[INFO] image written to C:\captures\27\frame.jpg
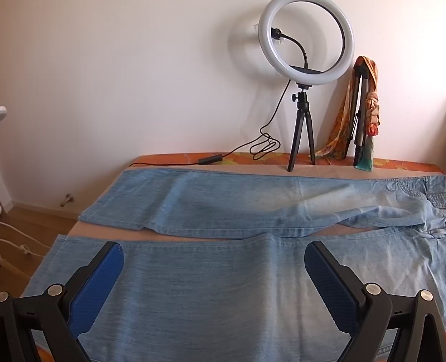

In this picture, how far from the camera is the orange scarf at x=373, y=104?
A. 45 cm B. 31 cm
A

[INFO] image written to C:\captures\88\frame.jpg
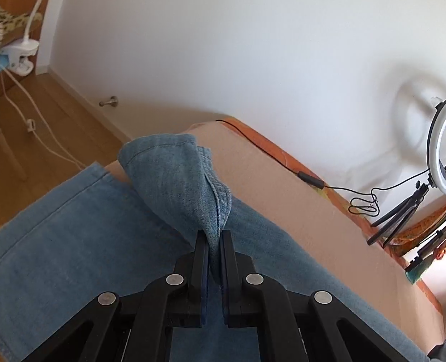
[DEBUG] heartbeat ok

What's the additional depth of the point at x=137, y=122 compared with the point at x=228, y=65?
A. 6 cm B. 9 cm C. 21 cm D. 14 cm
C

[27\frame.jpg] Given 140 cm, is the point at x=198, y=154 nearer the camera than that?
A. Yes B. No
A

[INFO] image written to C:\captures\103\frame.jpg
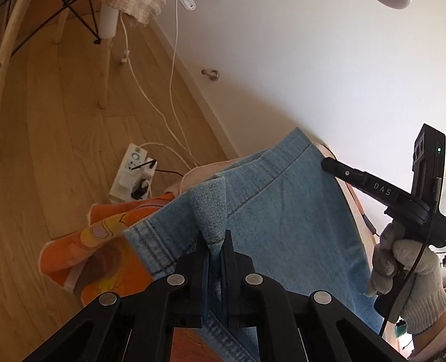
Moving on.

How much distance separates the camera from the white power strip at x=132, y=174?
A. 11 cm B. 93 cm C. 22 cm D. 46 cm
D

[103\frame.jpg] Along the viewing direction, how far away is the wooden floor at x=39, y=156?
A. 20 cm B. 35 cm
B

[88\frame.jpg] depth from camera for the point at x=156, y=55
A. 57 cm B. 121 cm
A

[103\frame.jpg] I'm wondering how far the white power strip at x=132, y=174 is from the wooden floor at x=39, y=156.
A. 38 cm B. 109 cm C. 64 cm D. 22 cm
D

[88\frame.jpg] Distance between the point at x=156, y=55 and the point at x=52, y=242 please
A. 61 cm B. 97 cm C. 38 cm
A

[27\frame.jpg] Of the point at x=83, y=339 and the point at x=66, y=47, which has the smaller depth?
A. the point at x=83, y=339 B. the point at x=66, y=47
A

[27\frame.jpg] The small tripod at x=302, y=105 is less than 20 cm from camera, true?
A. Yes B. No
B

